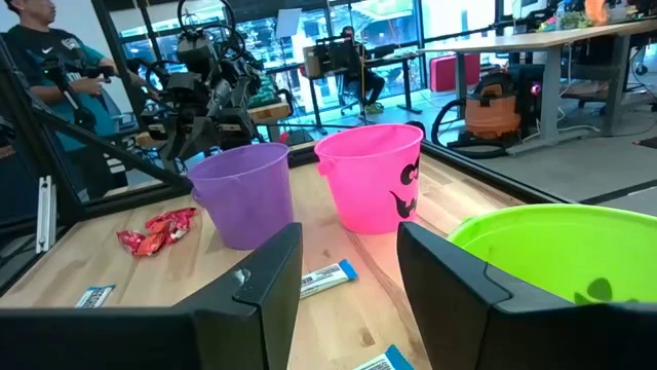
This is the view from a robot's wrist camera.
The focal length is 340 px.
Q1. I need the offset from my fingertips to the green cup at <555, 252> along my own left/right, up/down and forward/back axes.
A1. 0.147 m right, 0.069 m down and 0.101 m forward.

